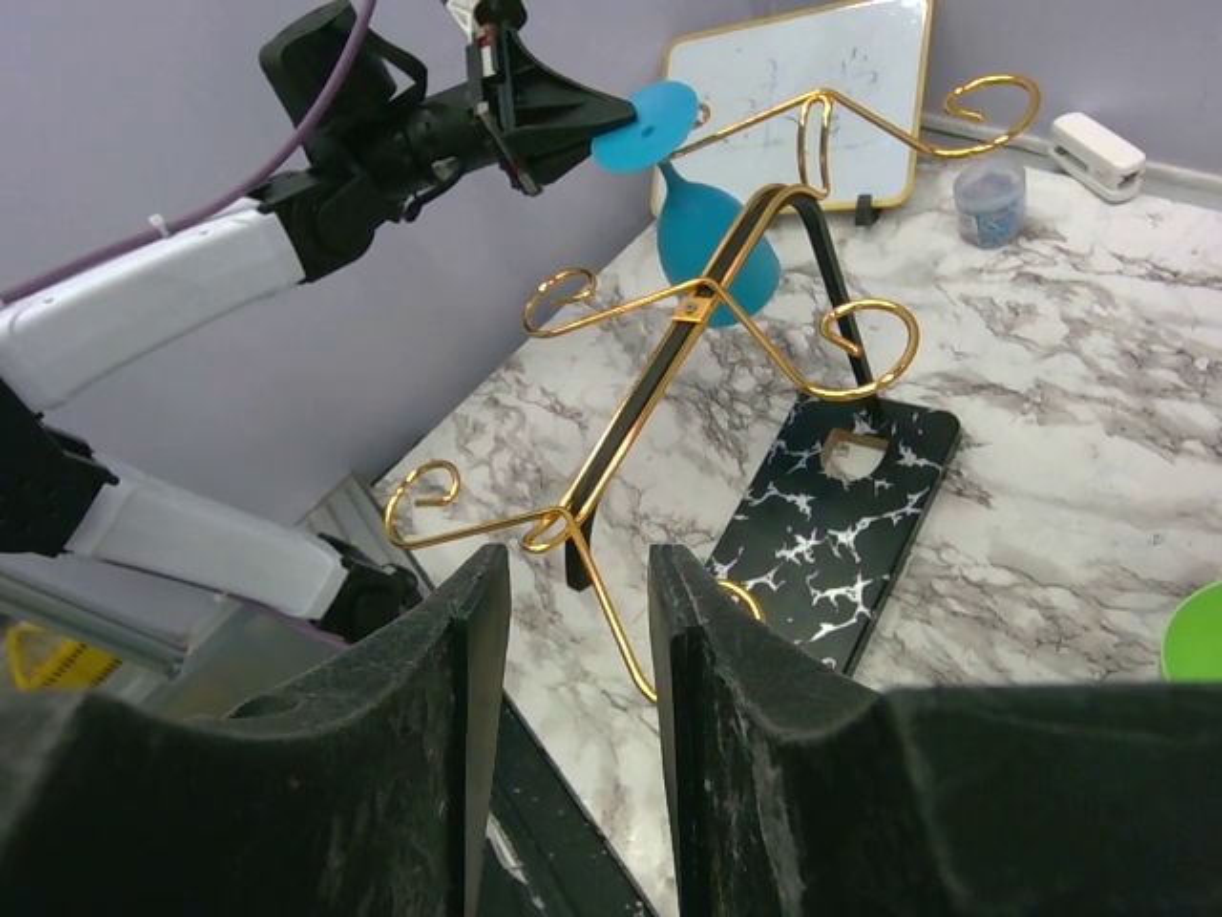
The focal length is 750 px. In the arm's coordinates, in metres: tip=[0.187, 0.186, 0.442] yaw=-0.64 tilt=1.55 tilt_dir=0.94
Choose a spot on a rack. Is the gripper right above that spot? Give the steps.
Rack: pixel (688, 316)
Spot straight below the gripper: (893, 885)
Offset right in the image: about -0.012 m
Offset up in the image: about 0.227 m
Image right, in the arm's axes = (cos(yaw), sin(yaw)) = (cos(-0.64), sin(-0.64)) = (0.802, -0.597)
Image up, in the arm's axes = (-sin(yaw), cos(yaw)) = (0.597, 0.802)
Move = offset right * image right + offset up * image up = -0.012 * (0.802, -0.597) + 0.227 * (0.597, 0.802) = (0.126, 0.189) m
New position = tip + move = (0.187, 0.186) + (0.126, 0.189) = (0.313, 0.375) m
Distance to move = sqrt(0.126^2 + 0.189^2) = 0.227 m
Lined up (within 0.02 m)? 0.227 >= 0.02, so no
